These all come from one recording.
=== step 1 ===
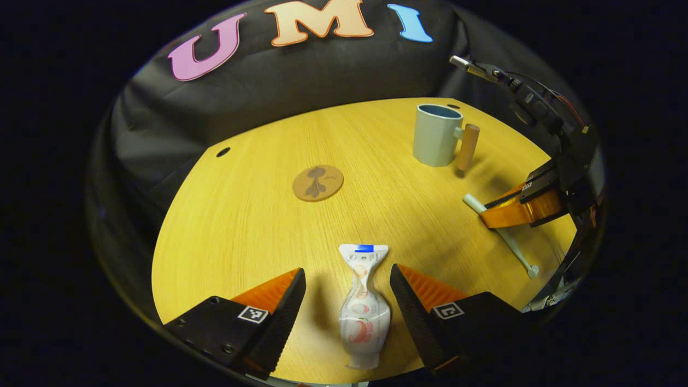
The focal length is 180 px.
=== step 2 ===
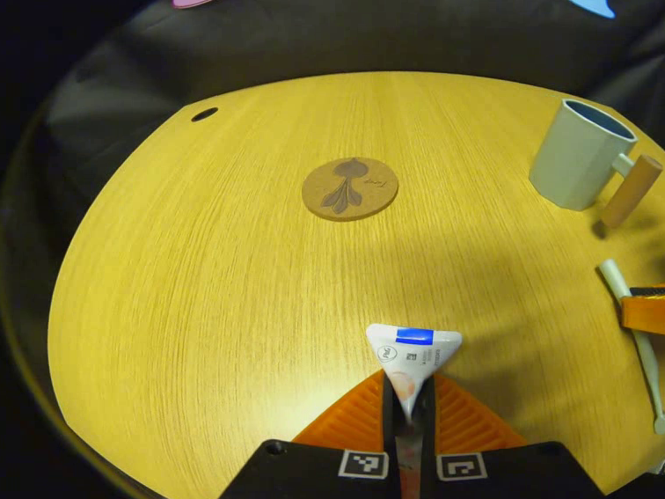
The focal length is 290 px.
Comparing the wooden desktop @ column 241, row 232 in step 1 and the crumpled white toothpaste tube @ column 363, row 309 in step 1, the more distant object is the wooden desktop.
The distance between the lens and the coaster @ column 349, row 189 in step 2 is 243 mm.
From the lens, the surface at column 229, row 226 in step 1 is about 239 mm away.
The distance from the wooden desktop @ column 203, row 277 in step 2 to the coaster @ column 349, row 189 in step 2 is 150 mm.
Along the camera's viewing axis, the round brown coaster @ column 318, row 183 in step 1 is 279 mm out.
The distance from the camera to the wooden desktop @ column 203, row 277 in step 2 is 214 mm.
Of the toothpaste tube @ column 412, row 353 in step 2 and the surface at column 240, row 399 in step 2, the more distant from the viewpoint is the surface at column 240, row 399 in step 2.
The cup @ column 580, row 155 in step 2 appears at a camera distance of 151 mm.
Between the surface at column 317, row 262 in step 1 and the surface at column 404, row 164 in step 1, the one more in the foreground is the surface at column 317, row 262 in step 1.
